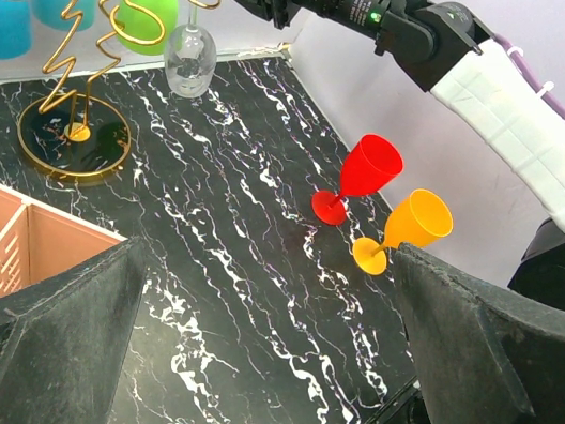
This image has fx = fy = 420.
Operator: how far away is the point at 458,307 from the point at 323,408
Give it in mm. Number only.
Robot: 558
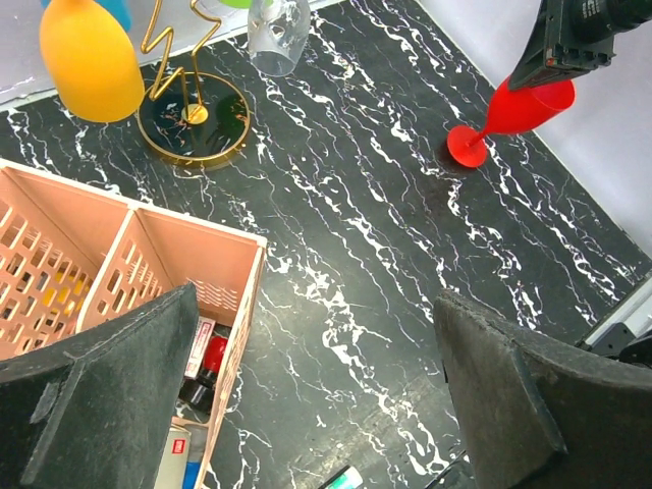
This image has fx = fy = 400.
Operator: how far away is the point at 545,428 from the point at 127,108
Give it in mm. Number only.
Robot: 438
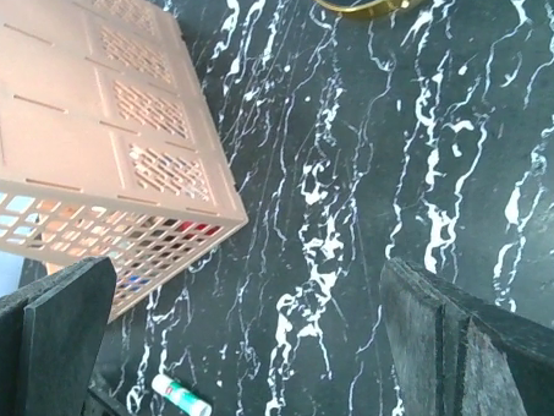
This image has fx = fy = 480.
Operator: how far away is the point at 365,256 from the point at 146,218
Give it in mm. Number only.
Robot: 201
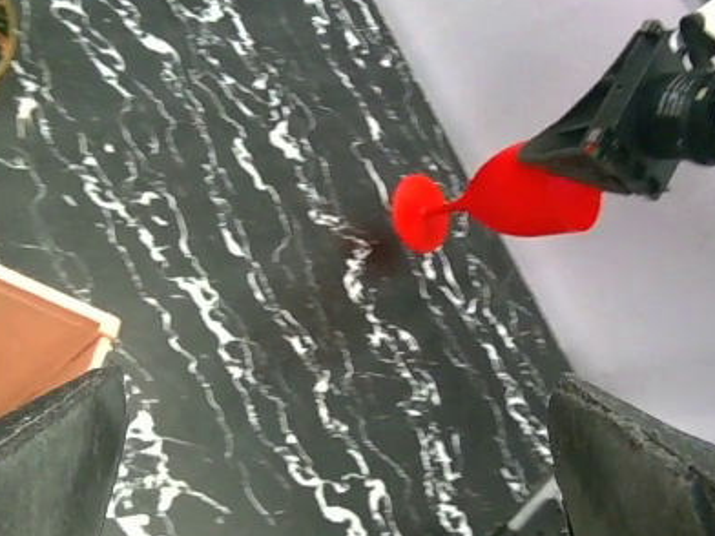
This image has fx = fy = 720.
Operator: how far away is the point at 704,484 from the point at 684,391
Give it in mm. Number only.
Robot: 783
